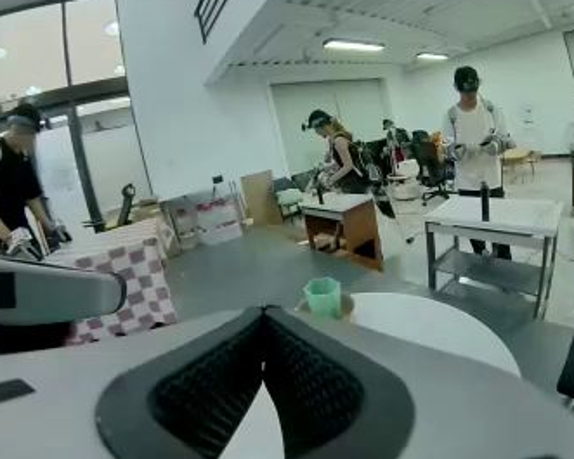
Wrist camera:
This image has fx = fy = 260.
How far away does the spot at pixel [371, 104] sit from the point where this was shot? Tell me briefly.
The spot at pixel [371, 104] sits 542.9 centimeters from the camera.

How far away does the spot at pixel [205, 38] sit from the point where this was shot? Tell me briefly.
The spot at pixel [205, 38] sits 315.1 centimeters from the camera.

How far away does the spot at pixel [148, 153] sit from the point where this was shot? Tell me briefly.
The spot at pixel [148, 153] sits 344.2 centimeters from the camera.

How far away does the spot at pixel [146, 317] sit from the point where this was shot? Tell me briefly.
The spot at pixel [146, 317] sits 127.1 centimeters from the camera.

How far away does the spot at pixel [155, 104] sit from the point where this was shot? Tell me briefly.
The spot at pixel [155, 104] sits 332.1 centimeters from the camera.

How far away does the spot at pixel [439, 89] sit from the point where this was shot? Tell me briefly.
The spot at pixel [439, 89] sits 478.2 centimeters from the camera.

